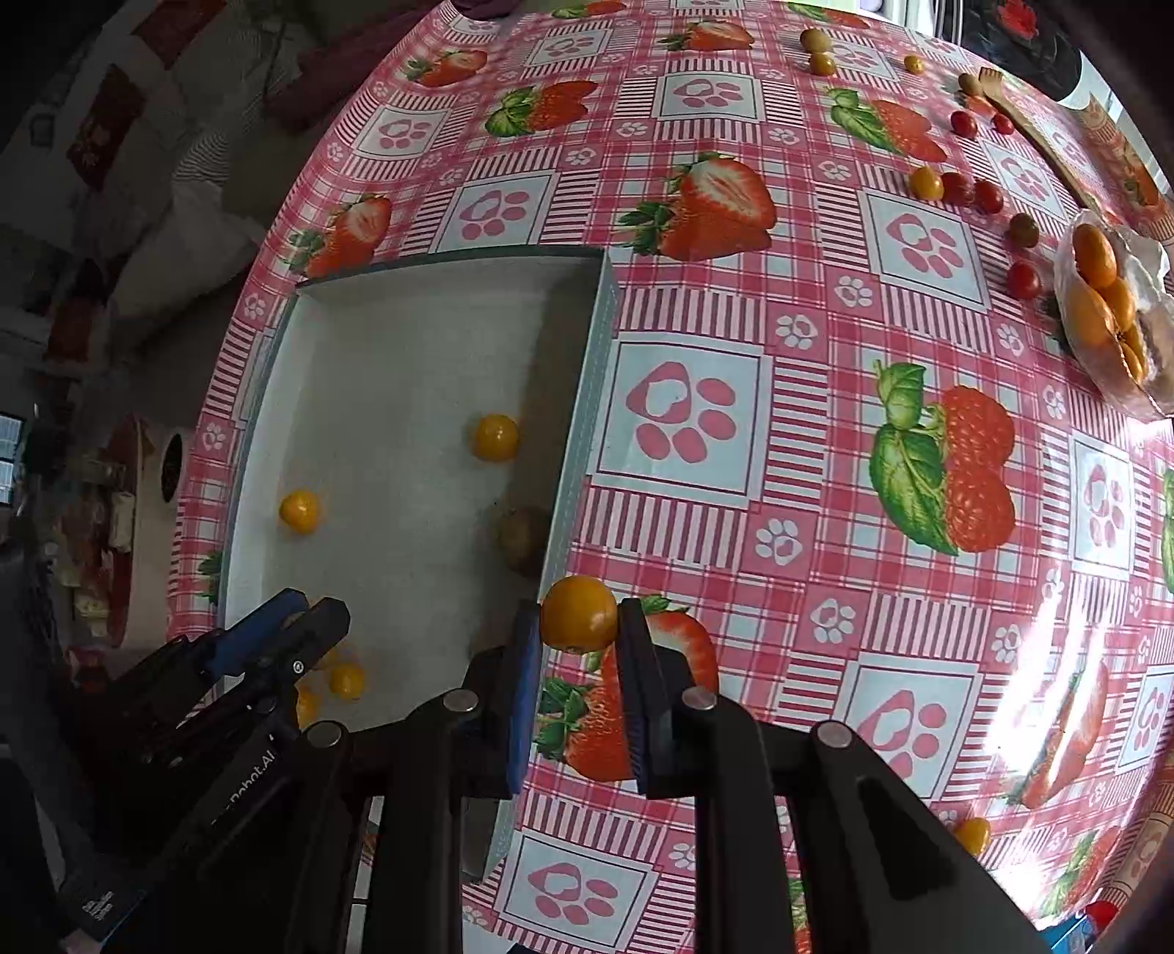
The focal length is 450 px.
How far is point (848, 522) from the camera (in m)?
0.16
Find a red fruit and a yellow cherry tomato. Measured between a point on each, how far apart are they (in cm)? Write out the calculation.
Red fruit: pixel (723, 187), depth ~ 19.0 cm
Yellow cherry tomato: pixel (495, 439), depth ~ 18.7 cm
Difference across the image ~ 18.1 cm
Depth difference = 19.0 - 18.7 = 0.3 cm
Straight-line distance = sqrt(difference across the image**2 + depth difference**2) = sqrt(18.1**2 + 0.3**2) = 18.1 cm
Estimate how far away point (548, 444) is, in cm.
19.7
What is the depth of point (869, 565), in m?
0.15
